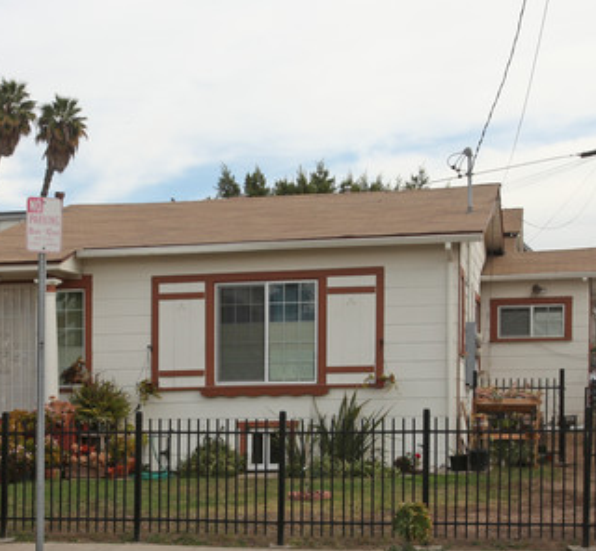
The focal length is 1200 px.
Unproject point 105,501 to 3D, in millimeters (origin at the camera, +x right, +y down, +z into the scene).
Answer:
(-2275, 2671, 13986)

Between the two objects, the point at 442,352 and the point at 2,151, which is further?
the point at 2,151

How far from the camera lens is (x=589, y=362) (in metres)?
26.8

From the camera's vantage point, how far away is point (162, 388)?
19.8 m

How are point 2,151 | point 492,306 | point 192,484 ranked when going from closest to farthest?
point 192,484, point 492,306, point 2,151

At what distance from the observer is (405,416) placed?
1900cm

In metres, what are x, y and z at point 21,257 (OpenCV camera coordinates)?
(-4.63, -0.30, 19.95)

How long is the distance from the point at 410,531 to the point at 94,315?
31.2ft

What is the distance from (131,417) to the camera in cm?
2000

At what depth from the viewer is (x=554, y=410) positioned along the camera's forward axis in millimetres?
24637

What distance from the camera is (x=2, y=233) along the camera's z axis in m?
22.5

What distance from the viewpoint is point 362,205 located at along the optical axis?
21830 mm

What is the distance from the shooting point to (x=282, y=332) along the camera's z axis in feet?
64.1

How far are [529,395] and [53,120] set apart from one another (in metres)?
37.8

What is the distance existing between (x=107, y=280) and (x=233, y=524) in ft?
25.9

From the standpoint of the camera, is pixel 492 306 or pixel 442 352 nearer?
pixel 442 352

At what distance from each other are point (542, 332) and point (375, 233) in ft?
30.2

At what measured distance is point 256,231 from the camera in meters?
19.9

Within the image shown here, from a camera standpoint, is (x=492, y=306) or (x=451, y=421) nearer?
(x=451, y=421)

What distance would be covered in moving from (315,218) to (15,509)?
8.13m

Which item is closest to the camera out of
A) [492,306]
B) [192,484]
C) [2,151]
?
[192,484]

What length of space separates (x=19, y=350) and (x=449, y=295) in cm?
736

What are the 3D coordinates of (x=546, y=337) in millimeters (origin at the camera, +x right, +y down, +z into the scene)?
(5491, 1388, 26730)
